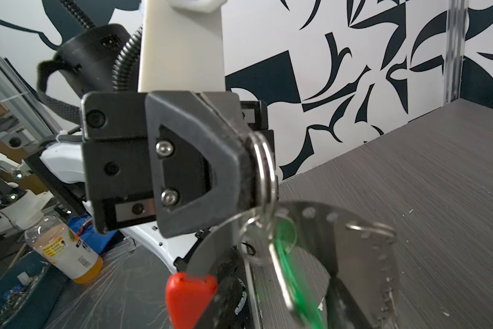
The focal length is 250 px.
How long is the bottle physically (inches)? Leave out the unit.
6.7

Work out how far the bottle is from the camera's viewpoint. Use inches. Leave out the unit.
21.0

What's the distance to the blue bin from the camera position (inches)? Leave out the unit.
19.9

